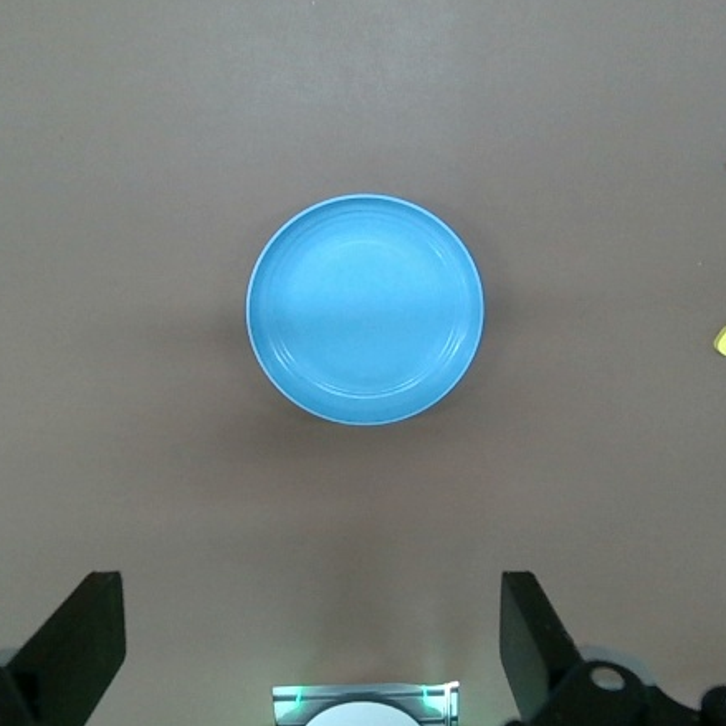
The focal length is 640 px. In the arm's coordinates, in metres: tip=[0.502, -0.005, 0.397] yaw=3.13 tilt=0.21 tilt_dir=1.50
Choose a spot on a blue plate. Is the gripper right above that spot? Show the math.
Blue plate: at (366, 303)
Spot straight below the gripper: (347, 277)
Gap right in the picture ≈ 0.016 m
Gap up in the picture ≈ -0.023 m
Picture right, in the arm's axes = (cos(yaw), sin(yaw)) = (cos(3.13), sin(3.13)) = (-1.000, 0.012)
Picture up, in the arm's axes = (-sin(yaw), cos(yaw)) = (-0.012, -1.000)
Move = gap right × picture right + gap up × picture up = 0.016 × (-1.000, 0.012) + (-0.023) × (-0.012, -1.000) = (-0.016, 0.023) m
New position = tip + move = (0.502, -0.005) + (-0.016, 0.023) = (0.486, 0.018) m
Distance to move = √((-0.016)² + 0.023²) = 0.028 m
Lined up (within 0.02 m)? 0.028 ≥ 0.02, so no
